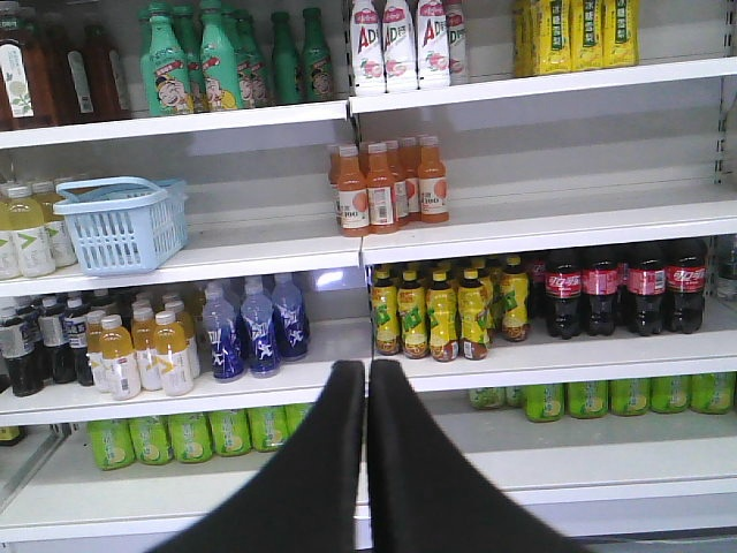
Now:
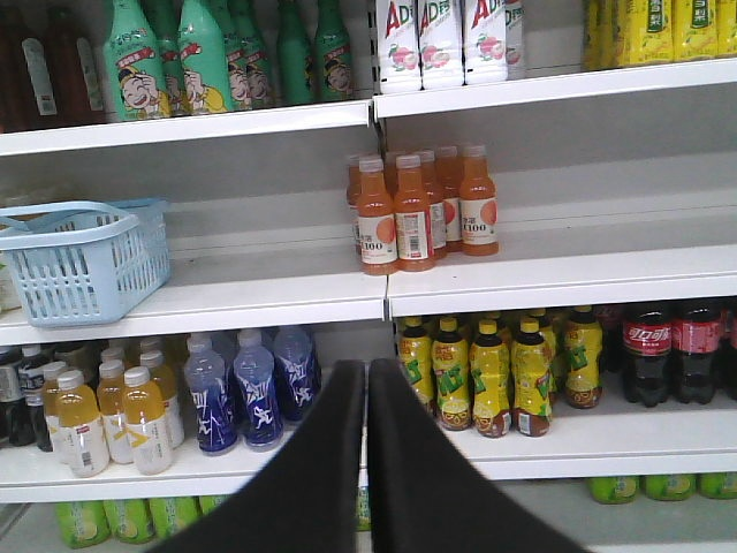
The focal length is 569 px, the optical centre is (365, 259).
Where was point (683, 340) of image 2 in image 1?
[590, 285]
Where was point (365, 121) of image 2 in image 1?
[343, 116]
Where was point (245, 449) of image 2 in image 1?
[251, 377]
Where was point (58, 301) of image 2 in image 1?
[108, 254]
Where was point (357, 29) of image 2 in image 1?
[336, 44]
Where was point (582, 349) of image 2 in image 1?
[512, 294]
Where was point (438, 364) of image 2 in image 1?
[402, 306]
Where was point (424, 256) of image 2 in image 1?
[390, 221]
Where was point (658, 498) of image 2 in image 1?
[578, 416]
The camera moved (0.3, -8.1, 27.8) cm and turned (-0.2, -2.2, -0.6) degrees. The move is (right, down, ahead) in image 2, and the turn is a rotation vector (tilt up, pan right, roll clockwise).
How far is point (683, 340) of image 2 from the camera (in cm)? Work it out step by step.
In image 1: (590, 285)
Lens distortion: small
Corrected for the turn = (590, 285) rotated by (0.2, 2.2, 0.6) degrees = (615, 286)
Disparity in x = 615 − 683 = -68 px
Pixels from centre = 615 − 365 = 250 px
Depth = (focal length × move right − pixels from centre × move ahead) / disparity = (569 × 0.3 − 250 × 27.8) / (-68) = (170.7 − 6950) / (-68) = -6779.3 / (-68) = 99.7 cm
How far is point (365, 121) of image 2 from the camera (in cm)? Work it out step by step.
In image 1: (343, 116)
Lens distortion: small
Corrected for the turn = (343, 116) rotated by (0.2, 2.2, 0.6) degrees = (366, 114)
Disparity in y = 114 − 121 = -7 px, too small to triangulate
Depth by eye ≈ 79.3 cm
